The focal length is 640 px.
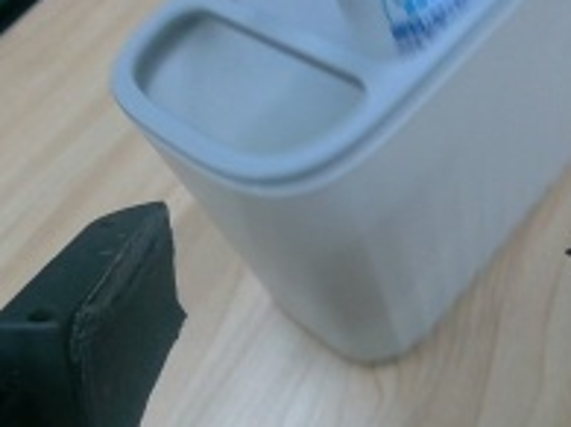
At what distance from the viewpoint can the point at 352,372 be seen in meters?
0.217

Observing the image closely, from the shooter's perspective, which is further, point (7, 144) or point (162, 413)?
point (7, 144)

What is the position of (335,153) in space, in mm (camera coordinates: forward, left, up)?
(125, -10, 12)

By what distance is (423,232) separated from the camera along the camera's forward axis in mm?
169

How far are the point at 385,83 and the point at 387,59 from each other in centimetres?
1.1

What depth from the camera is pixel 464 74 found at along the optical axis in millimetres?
139

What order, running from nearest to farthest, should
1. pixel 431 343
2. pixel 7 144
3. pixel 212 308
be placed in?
pixel 431 343 < pixel 212 308 < pixel 7 144

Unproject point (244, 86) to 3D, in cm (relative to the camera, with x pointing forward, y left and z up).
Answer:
(17.5, 1.0, 3.4)

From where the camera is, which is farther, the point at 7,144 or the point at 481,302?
the point at 7,144

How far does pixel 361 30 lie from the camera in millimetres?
143

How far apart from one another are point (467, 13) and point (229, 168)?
6.1 centimetres

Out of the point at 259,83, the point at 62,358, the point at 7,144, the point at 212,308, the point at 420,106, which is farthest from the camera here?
the point at 7,144

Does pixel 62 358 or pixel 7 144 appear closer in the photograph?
pixel 62 358

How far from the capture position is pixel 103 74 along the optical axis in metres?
0.358

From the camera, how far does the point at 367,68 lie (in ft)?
0.444

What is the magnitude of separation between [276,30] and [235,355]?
0.128 metres

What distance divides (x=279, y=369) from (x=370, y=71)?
0.128m

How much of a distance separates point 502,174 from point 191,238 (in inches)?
5.45

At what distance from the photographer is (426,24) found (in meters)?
0.138

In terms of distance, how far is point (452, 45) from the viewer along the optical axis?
0.133 metres

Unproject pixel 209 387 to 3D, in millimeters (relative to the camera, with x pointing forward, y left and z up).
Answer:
(232, 27, -64)

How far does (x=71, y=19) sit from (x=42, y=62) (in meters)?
0.036

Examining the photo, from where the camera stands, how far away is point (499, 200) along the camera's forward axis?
0.196 meters
